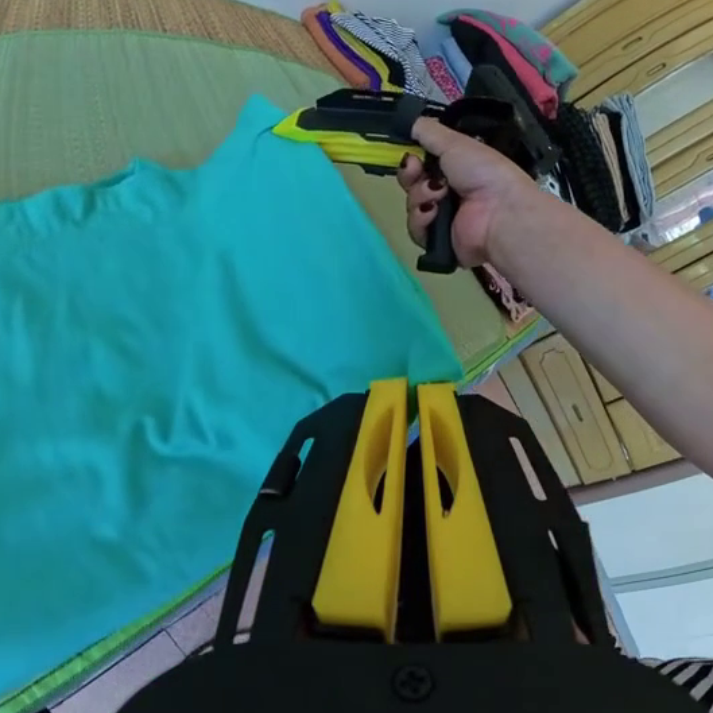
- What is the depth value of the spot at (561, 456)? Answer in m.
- Maybe 2.088m.
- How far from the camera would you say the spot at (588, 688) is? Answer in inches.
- The depth is 1.4in.
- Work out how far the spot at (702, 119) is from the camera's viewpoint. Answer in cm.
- Looks like 124.8cm.
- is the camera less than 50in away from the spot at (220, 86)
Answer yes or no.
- yes
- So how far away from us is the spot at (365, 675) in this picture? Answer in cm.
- Somewhere near 4.4cm.
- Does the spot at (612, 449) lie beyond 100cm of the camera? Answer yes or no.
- yes
